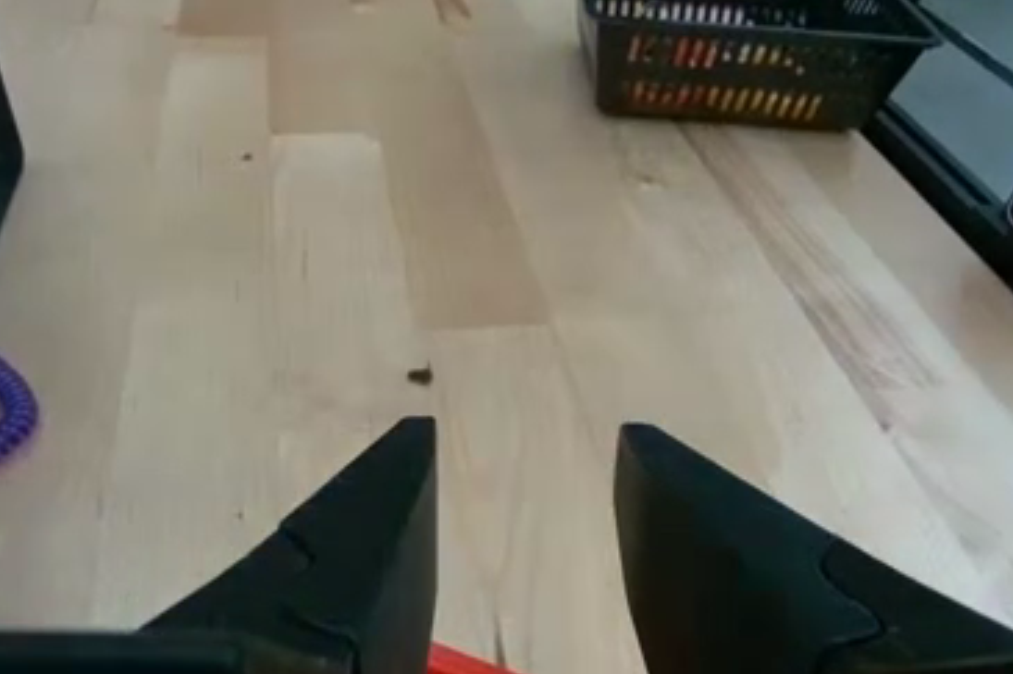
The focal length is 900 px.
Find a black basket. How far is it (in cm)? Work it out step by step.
Location: (739, 31)
Edges: (580, 20), (929, 47)
Size in pixels = sqrt((929 - 580)^2 + (47 - 20)^2) = 350 px
True size ≈ 15.1 cm
Distance from the camera = focal length * true size / size in pixels = 900 * 15.1 / 350 = 38.8 cm
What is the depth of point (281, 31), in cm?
47.3
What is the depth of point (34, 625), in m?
0.21
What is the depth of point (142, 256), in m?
0.32
